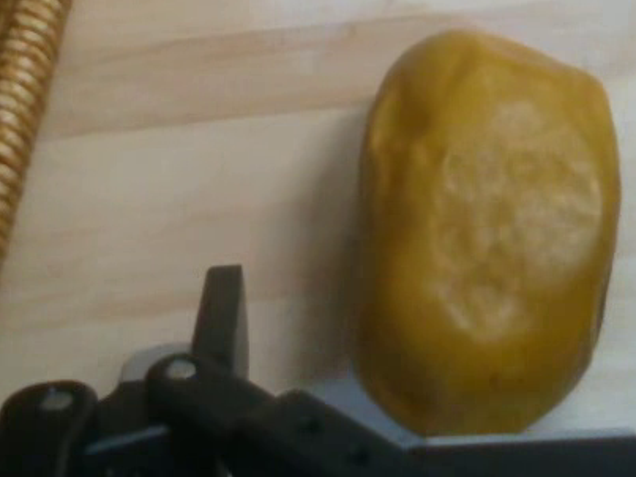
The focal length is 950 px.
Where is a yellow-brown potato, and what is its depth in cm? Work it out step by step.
Location: (493, 188)
Edges: (364, 230), (613, 238)
Size in pixels = sqrt((613 - 364)^2 + (238 - 230)^2) = 249 px
Actual size ≈ 5.1 cm
Distance = focal length * actual size / size in pixels = 950 * 5.1 / 249 = 19.5 cm
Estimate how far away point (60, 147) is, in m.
0.247
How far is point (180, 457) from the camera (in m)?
0.124
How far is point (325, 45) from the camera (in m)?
0.259
